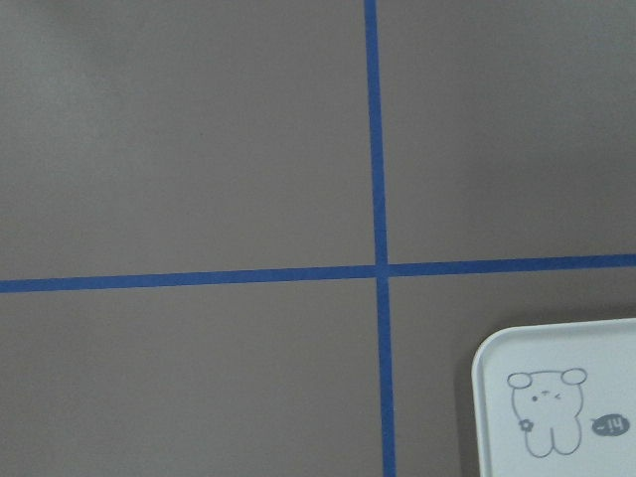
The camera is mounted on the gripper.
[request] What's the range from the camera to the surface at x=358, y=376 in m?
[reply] 0.359 m
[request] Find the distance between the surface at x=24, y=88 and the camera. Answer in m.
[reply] 0.393 m
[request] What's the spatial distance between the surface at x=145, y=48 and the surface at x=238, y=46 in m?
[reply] 0.080 m
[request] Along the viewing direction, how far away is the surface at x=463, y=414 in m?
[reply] 0.352 m
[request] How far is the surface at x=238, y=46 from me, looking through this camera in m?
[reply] 0.389 m
